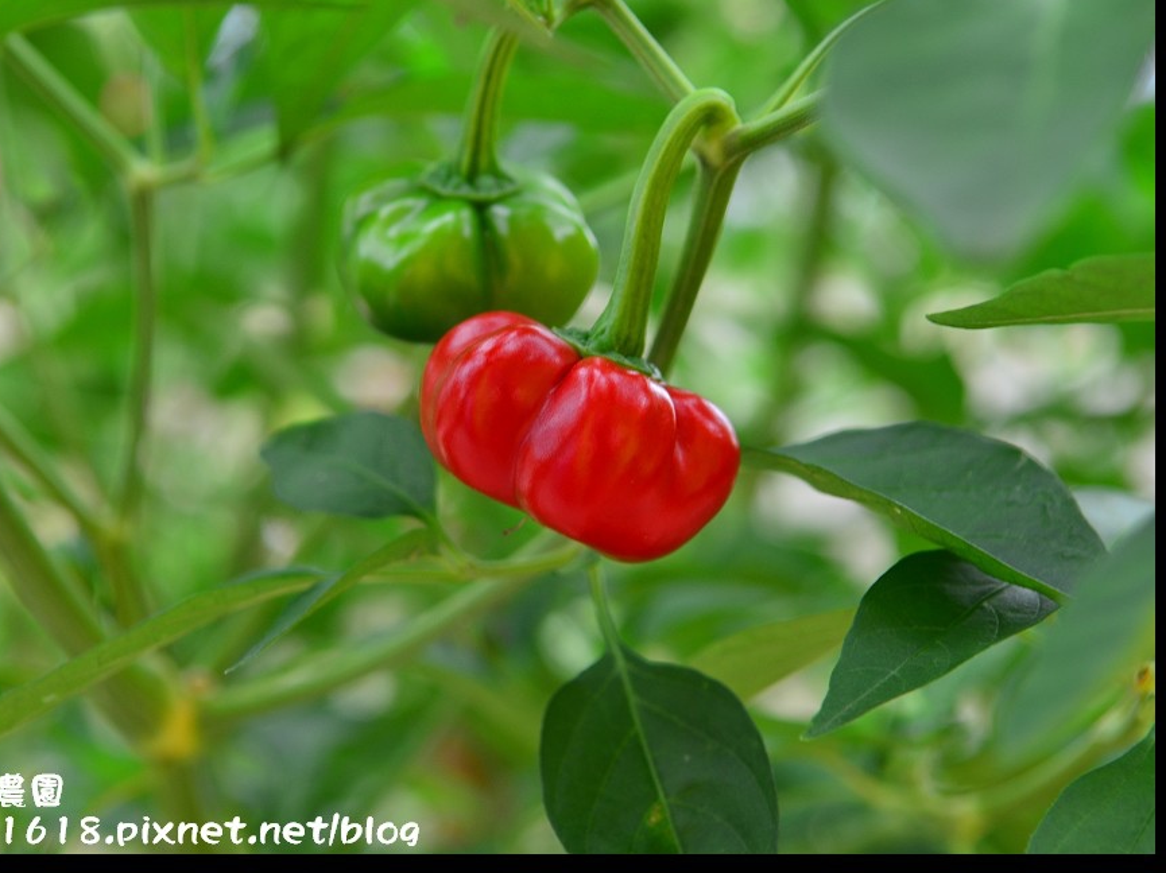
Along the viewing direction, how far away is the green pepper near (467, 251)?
32.9 centimetres
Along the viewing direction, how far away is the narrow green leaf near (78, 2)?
32.4 centimetres
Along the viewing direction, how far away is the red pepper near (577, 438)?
28.9 centimetres
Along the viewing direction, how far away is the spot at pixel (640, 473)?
28.8 centimetres
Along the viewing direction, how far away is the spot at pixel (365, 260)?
33.8 centimetres
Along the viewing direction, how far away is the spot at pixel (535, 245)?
33.2 centimetres
